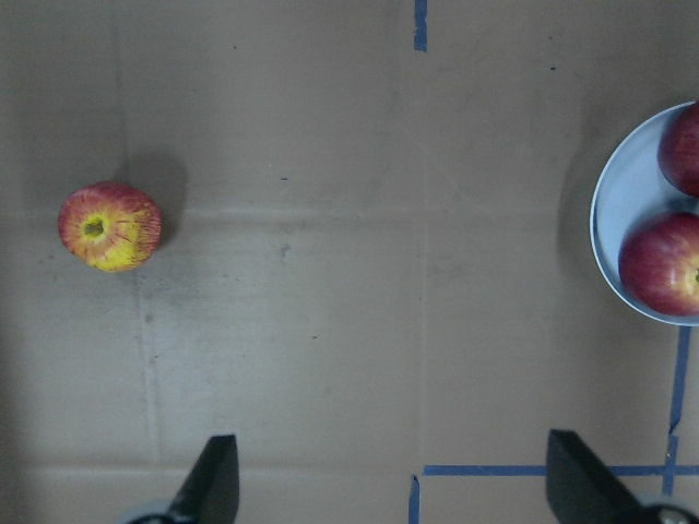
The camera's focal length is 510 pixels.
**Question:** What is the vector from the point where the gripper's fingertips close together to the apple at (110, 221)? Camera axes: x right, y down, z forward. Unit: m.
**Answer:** [-0.190, -0.089, 0.215]

